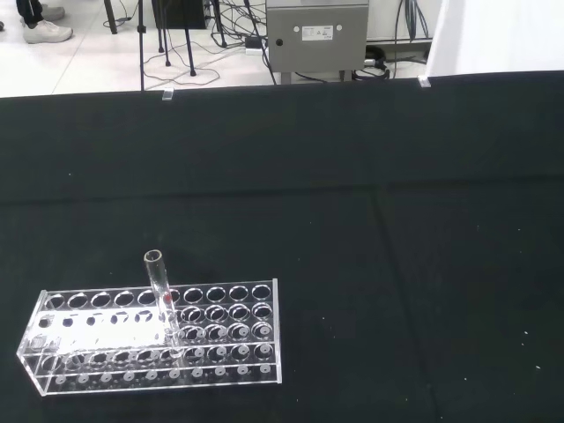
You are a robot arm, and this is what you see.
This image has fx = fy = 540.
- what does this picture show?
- a clear rack with a single glass tube standing in it sits on a black-covered table, with cables, stand legs and a grey metal box on the floor behind.
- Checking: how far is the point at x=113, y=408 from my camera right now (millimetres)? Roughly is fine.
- approx. 542 mm
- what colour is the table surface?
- the table surface is black.
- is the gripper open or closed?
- can't tell, no gripper is visible
